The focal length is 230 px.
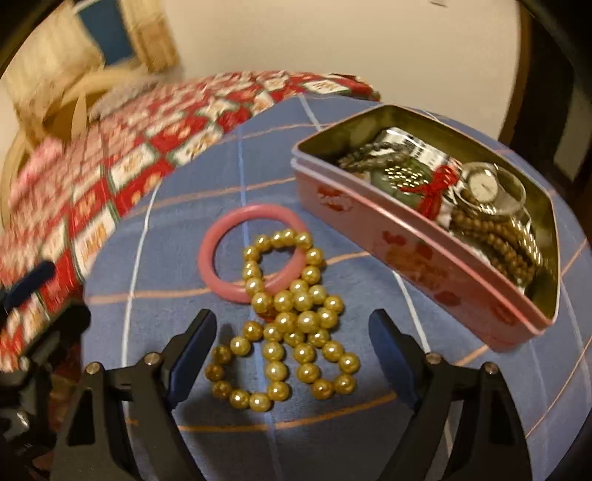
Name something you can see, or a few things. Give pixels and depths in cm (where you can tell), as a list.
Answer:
- tin (417,255): 10.7 cm
- bangle (209,246)
- beads (292,325): 10.6 cm
- cloth (332,429): 8.5 cm

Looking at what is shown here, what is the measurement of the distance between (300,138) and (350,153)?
2.39 inches

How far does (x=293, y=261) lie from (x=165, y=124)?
1.265 feet

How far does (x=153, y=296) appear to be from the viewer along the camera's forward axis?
0.434 ft

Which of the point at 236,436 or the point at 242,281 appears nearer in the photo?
the point at 236,436

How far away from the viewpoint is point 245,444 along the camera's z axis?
8.3cm

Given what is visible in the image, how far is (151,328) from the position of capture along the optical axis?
11.9 cm

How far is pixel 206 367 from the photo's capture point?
0.351 ft

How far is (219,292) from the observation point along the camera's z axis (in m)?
0.133

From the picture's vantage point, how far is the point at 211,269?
14.2 cm

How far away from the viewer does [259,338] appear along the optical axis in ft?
0.377

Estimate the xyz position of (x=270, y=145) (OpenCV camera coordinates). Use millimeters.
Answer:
(-20, -111, 216)

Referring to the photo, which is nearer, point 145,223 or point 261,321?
point 261,321

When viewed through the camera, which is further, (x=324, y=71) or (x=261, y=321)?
(x=324, y=71)

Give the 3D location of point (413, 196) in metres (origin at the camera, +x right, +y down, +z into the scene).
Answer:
(0.089, -0.040, 0.141)

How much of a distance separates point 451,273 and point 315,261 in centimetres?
7.7

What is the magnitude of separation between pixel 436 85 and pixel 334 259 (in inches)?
52.22

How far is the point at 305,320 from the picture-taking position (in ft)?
0.341
